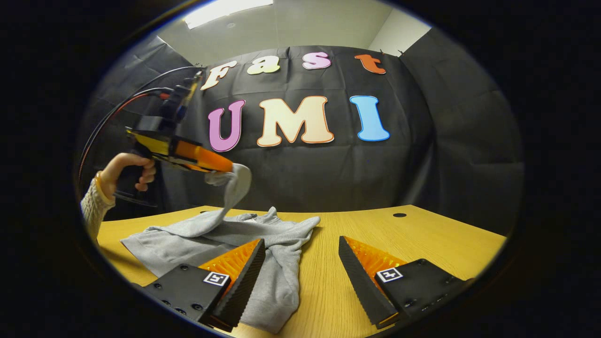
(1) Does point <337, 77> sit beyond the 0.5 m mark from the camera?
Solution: Yes
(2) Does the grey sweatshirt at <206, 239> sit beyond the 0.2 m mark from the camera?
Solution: Yes
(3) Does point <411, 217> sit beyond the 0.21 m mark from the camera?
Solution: Yes
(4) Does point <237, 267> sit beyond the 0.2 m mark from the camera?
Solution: No
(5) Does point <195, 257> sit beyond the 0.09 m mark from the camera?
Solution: Yes
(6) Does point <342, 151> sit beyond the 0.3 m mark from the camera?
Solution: Yes
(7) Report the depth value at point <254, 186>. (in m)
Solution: 0.730
